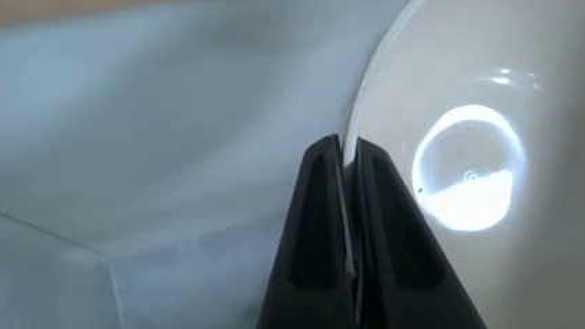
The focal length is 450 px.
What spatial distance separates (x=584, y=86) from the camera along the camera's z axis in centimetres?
15.5

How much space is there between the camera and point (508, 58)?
15.7 centimetres

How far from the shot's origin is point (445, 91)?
0.161m

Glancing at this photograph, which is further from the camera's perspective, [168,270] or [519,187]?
[168,270]

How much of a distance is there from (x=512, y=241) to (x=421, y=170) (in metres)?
0.047

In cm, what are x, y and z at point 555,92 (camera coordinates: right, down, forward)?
(9.7, -2.7, 16.2)

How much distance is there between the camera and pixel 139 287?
792 millimetres

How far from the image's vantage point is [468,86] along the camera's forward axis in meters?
0.163

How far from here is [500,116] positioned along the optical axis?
16.9cm

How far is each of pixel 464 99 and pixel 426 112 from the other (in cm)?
1.7

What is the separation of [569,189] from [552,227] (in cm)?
1.6

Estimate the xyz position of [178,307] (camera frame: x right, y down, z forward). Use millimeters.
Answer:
(-198, 250, 788)

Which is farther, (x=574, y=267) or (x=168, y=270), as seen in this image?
(x=168, y=270)

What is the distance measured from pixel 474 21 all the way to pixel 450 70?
1.9cm

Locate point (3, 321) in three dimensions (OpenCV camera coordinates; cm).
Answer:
(-30.1, 16.4, 47.5)

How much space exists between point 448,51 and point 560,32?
38 millimetres

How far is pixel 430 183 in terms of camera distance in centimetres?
16.9

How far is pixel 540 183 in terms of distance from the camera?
0.559 ft

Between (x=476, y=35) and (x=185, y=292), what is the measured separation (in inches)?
29.35

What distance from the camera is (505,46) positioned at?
0.153 m

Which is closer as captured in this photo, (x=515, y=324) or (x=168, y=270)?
(x=515, y=324)
